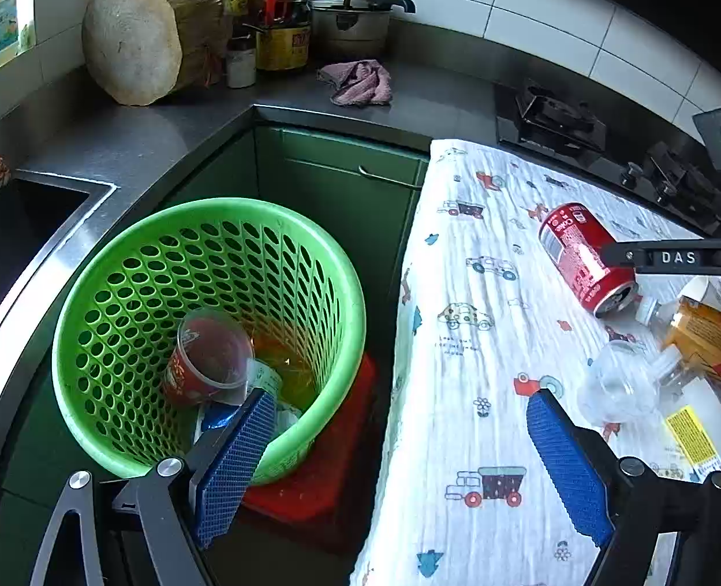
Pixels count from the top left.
[INFO] distance from camera to the green basket at pixel [110, 281]: 28.6 cm
[INFO] estimated depth of point [595, 63]: 68.5 cm
[INFO] point [575, 327] camera range: 28.5 cm
[INFO] distant one of point [201, 67], point [589, 103]: point [589, 103]
[INFO] camera range to point [237, 302]: 41.6 cm
[INFO] depth at point [138, 84]: 51.7 cm
[INFO] measured distance point [589, 103] to the green basket at pixel [110, 281]: 114.9 cm
[INFO] camera range to point [334, 186]: 65.1 cm
